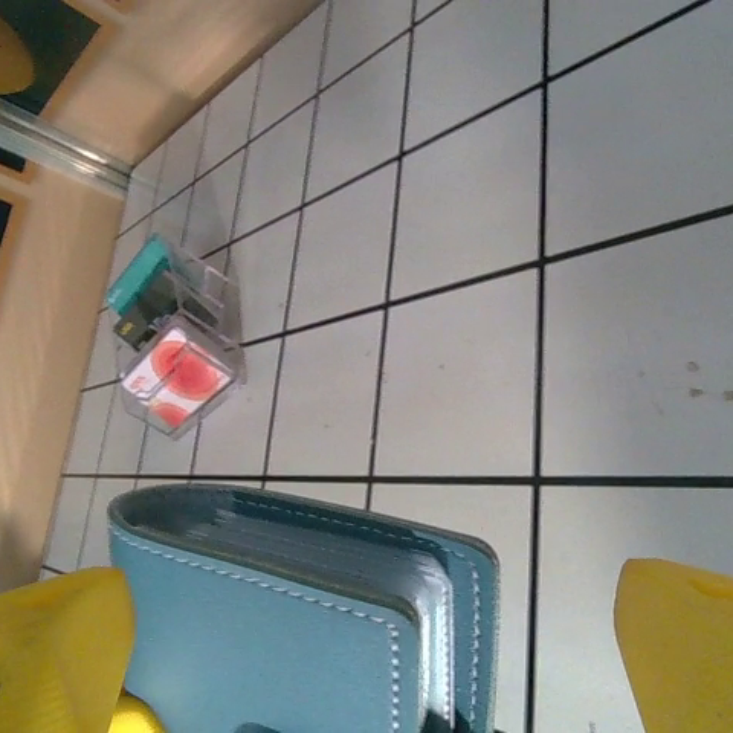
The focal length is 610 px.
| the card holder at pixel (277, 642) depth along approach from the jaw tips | 0.9 centimetres |
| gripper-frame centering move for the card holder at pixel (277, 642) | left 1.7 centimetres / down 2.2 centimetres |
